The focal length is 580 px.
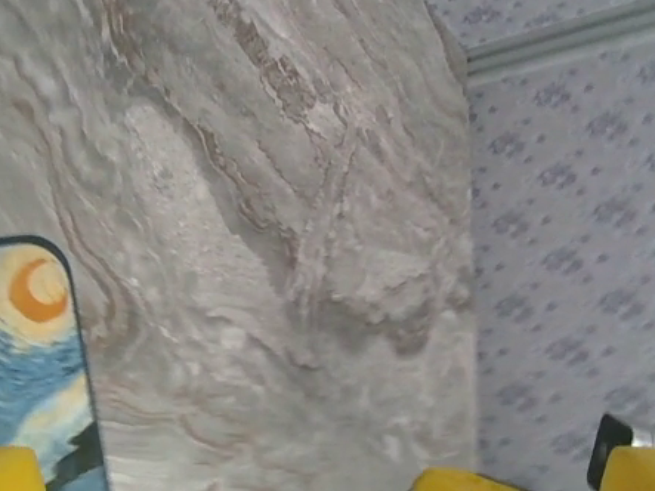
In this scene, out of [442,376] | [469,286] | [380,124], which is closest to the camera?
[380,124]

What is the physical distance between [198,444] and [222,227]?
0.131 meters

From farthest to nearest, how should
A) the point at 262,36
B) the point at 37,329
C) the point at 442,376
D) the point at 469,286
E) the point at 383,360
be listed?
the point at 469,286, the point at 442,376, the point at 383,360, the point at 262,36, the point at 37,329

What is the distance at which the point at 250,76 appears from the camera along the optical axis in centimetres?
40.3

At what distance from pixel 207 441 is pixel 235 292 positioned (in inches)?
3.63

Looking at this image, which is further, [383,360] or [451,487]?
[383,360]

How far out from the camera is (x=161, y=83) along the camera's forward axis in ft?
1.093

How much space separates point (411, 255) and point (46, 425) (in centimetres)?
45.7

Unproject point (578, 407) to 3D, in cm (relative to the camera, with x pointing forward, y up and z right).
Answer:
(72.0, -20.1, 31.2)

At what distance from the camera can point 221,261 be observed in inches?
14.14

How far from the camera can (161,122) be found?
330 millimetres

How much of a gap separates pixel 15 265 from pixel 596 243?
2.365 feet

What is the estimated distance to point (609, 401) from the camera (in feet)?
2.304

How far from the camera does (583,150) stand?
2.549 feet

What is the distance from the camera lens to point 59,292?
18.5cm

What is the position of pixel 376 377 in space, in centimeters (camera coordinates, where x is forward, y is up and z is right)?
(51.1, -11.7, 4.3)

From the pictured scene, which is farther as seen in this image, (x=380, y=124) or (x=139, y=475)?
(x=380, y=124)

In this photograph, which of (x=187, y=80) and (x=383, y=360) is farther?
(x=383, y=360)

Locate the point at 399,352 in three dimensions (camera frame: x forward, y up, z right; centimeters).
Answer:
(55.3, -10.2, 6.9)

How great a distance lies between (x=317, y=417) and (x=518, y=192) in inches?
20.10

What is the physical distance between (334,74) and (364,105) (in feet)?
0.170

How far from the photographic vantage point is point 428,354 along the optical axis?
0.606 meters

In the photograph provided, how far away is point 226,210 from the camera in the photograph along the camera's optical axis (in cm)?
36.9
